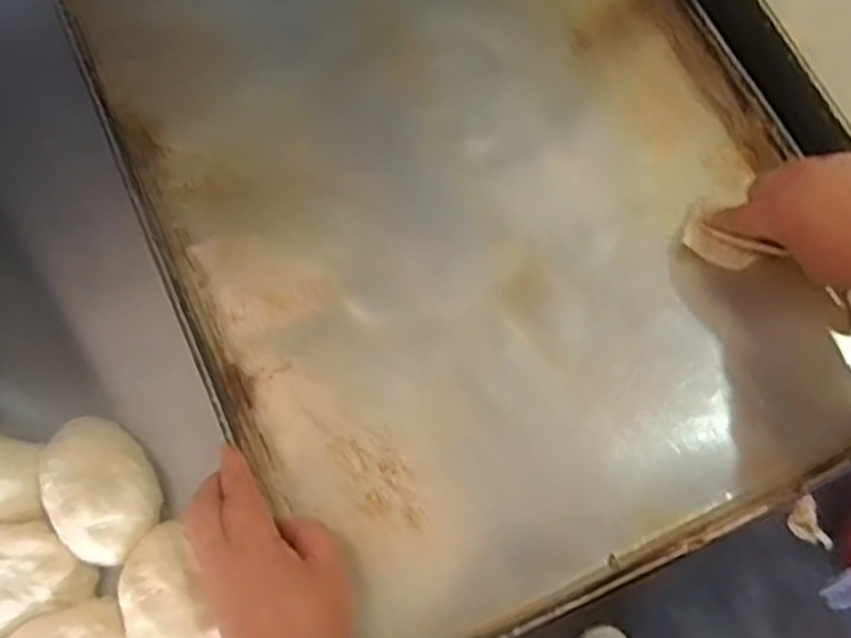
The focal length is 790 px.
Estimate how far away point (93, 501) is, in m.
0.446
